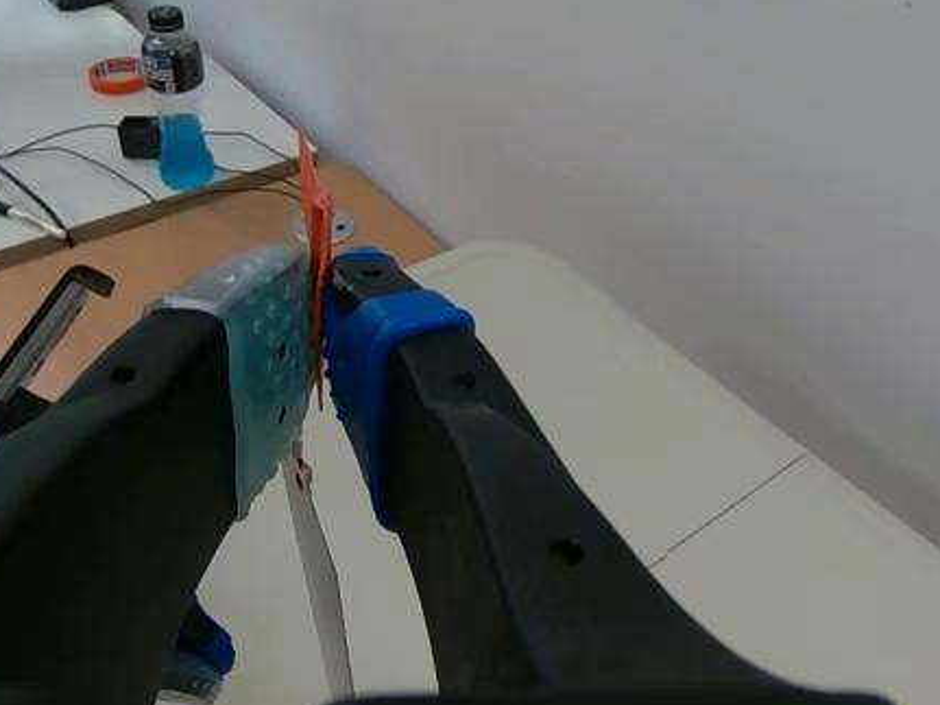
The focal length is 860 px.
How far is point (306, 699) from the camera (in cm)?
38.1
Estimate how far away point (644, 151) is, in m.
0.712
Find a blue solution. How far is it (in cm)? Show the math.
Location: (186, 162)
Opposite edges: (187, 114), (187, 188)
Span in the image = 188 - 114 = 74 px
Physical span ≈ 9.3 cm
Depth = focal length · physical span / span in the image = 860 · 9.3 / 74 = 108.1 cm
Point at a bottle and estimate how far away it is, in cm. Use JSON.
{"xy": [173, 60], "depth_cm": 96.5}
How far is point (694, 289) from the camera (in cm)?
71.7
